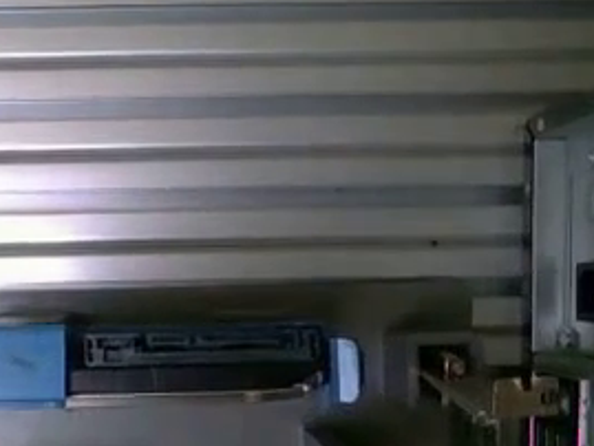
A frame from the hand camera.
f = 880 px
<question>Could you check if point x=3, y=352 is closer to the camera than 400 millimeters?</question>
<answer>yes</answer>
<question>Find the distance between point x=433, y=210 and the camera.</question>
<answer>392 millimeters</answer>
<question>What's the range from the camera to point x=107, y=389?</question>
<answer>216 millimeters</answer>
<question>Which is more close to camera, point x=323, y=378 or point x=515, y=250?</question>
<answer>point x=323, y=378</answer>
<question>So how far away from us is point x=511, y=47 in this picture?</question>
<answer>402 millimeters</answer>
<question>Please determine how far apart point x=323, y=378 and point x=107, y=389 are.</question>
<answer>56 millimeters</answer>
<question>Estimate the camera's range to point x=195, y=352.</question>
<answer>220 millimeters</answer>
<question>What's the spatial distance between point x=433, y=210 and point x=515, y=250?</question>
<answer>40 millimeters</answer>
